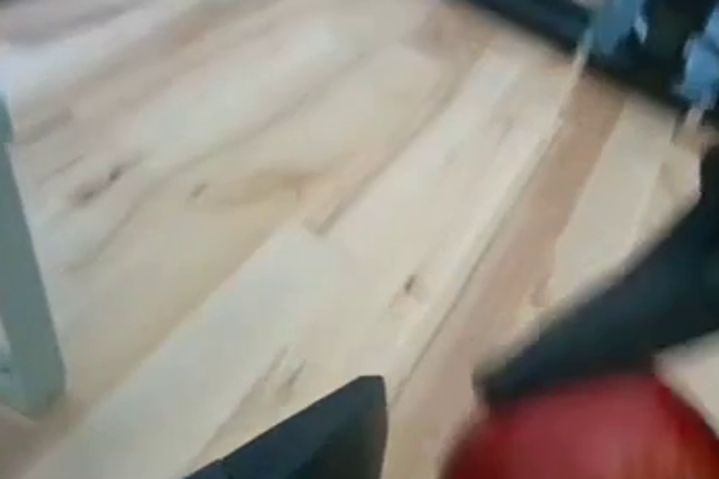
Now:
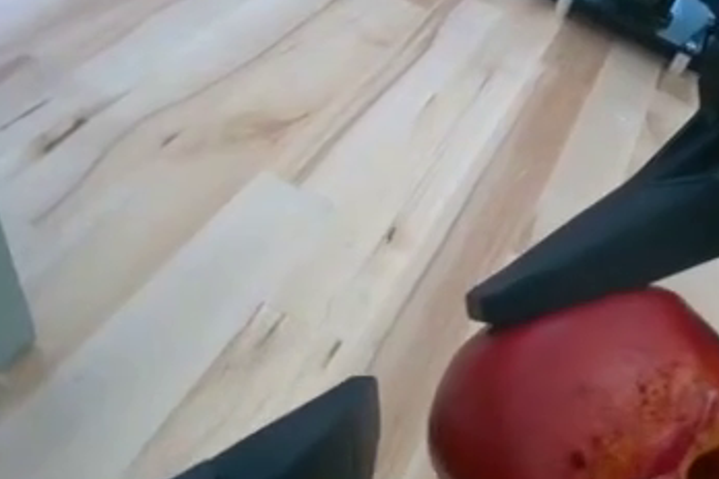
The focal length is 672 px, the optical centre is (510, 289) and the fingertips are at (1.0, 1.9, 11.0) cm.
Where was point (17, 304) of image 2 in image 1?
[50, 350]
